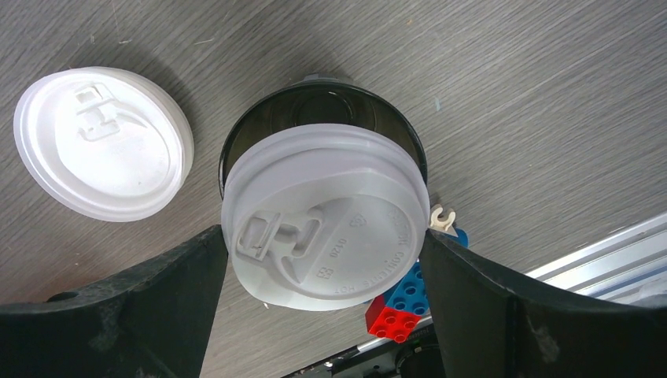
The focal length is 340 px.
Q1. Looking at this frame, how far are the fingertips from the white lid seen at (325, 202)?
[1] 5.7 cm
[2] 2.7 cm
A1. 2

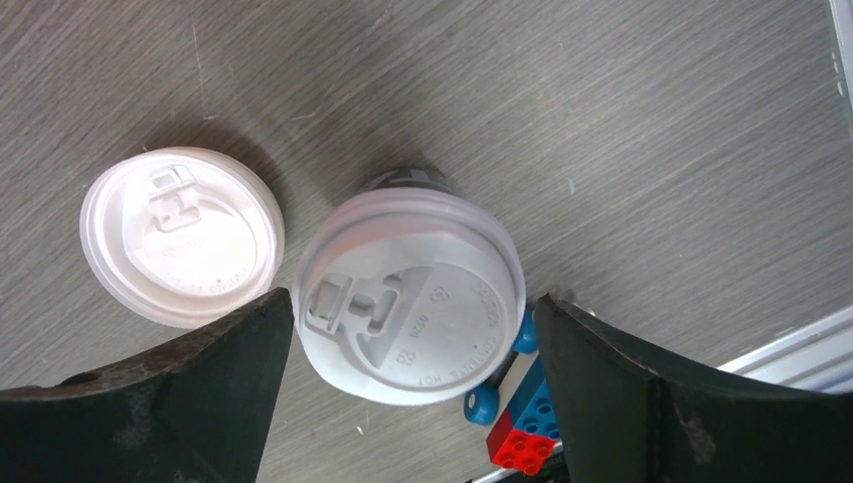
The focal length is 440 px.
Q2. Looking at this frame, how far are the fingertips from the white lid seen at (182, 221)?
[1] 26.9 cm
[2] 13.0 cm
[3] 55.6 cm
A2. 2

